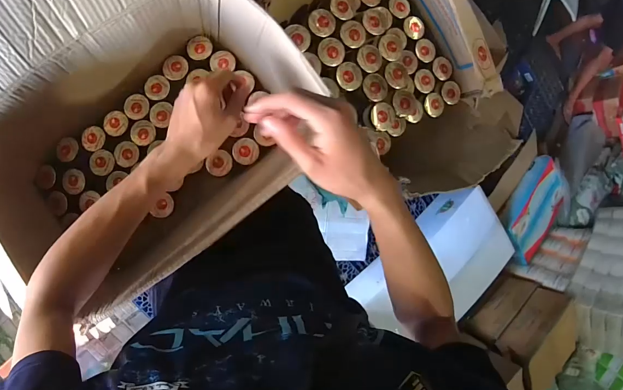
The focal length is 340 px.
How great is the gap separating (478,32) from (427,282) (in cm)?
47.6

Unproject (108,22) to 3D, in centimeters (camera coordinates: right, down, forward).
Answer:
(-24.9, -21.7, 32.7)

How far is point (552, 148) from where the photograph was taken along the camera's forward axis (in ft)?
6.193

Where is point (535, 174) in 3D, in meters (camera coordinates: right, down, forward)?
(1.332, -0.069, 1.651)

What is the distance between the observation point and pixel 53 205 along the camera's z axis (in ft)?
1.593

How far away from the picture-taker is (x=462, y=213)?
55.24 inches

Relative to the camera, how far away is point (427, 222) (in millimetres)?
1464

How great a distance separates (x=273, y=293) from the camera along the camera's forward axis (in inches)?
13.91

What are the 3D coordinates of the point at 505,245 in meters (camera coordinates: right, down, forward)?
(0.981, 0.270, 1.472)

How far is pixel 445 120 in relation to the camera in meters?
0.672

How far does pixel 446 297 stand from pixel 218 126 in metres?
0.350

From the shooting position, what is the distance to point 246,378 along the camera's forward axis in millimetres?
215

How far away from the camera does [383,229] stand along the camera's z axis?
0.344 meters

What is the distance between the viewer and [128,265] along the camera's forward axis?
57.9 cm
